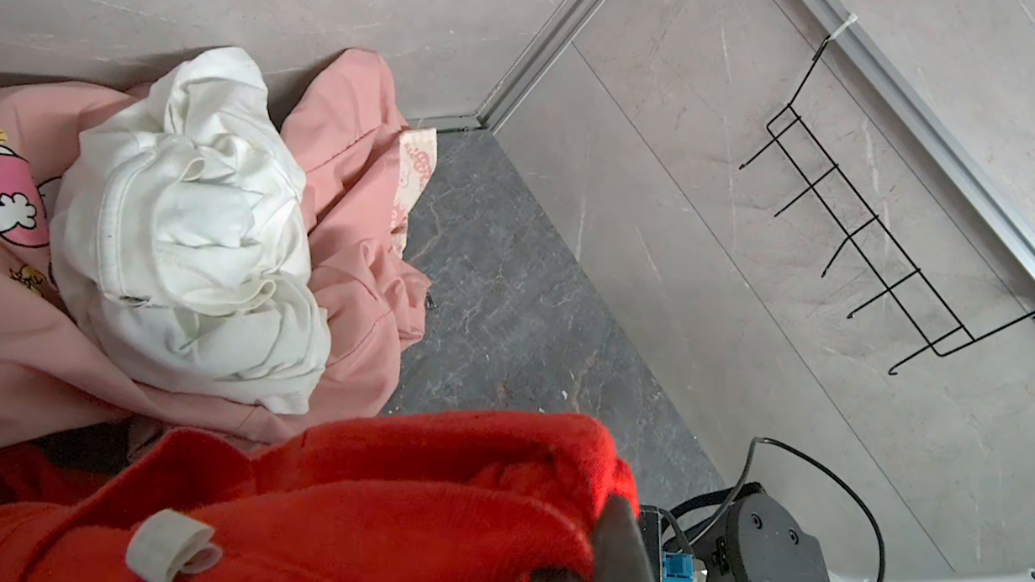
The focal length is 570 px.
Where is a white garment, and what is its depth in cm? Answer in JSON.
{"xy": [180, 251], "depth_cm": 34.9}
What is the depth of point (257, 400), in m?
0.398
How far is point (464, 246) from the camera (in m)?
0.717
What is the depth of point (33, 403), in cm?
30.5
